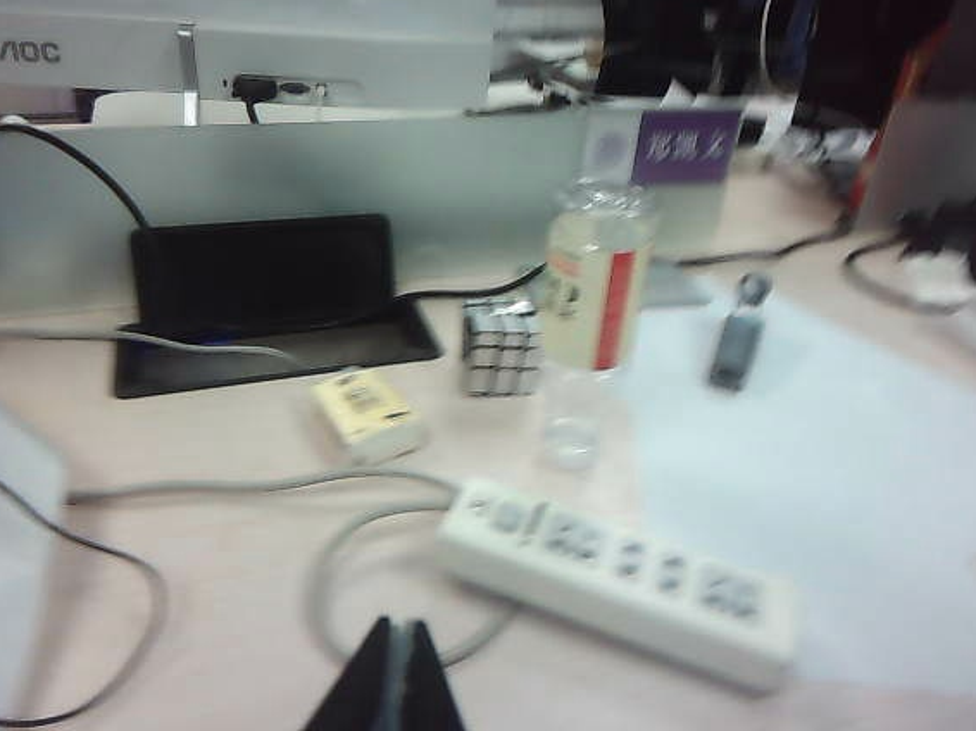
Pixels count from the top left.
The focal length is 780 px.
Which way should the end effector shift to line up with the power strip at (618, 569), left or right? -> Right.
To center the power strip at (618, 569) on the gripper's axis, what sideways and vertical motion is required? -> 0.084 meters to the right; 0.247 meters down.
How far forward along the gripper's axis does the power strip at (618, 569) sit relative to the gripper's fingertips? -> 0.244 meters.
